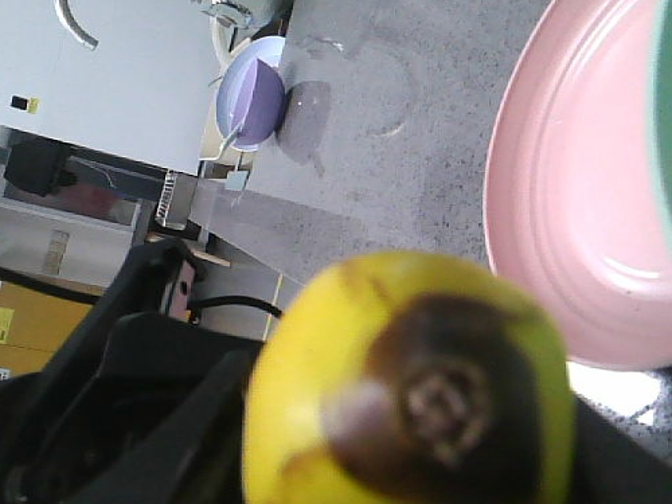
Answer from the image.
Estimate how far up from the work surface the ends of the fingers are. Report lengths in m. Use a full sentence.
To bring its tips level with the work surface, the hand must descend 0.152 m.
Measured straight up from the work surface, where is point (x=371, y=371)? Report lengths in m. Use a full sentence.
Relative to the work surface, the height of point (x=371, y=371) is 0.175 m.
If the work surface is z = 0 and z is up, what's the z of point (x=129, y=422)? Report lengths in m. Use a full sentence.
Relative to the work surface, the height of point (x=129, y=422) is 0.185 m.
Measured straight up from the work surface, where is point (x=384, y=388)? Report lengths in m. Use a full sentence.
Measured up from the work surface, point (x=384, y=388) is at 0.174 m.
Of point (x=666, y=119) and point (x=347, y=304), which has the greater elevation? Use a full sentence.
Of point (x=666, y=119) and point (x=347, y=304), point (x=347, y=304) is higher.
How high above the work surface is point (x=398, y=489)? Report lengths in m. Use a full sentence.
Point (x=398, y=489) is 0.171 m above the work surface.
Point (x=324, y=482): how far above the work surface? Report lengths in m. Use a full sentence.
Relative to the work surface, the height of point (x=324, y=482) is 0.177 m.
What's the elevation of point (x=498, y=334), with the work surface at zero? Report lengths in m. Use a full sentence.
Point (x=498, y=334) is 0.161 m above the work surface.
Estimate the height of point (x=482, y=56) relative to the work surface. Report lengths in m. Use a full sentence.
Relative to the work surface, the height of point (x=482, y=56) is 0.000 m.
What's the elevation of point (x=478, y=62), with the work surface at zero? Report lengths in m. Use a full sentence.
Point (x=478, y=62) is 0.000 m above the work surface.
